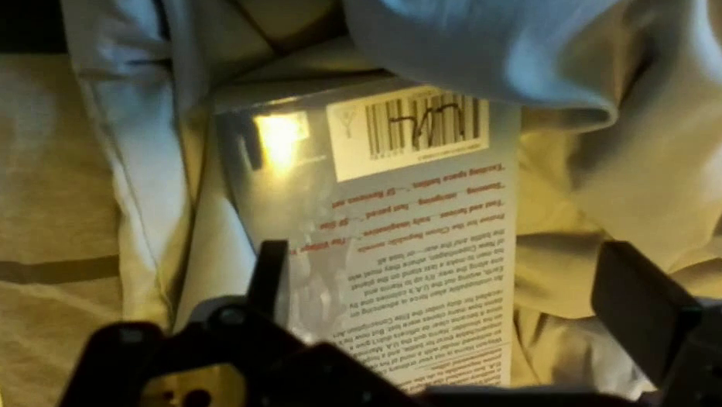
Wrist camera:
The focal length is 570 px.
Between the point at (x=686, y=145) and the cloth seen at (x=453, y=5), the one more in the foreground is the cloth seen at (x=453, y=5).
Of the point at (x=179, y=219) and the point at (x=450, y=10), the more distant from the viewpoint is the point at (x=179, y=219).
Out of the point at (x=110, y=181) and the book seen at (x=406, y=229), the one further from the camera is the book seen at (x=406, y=229).
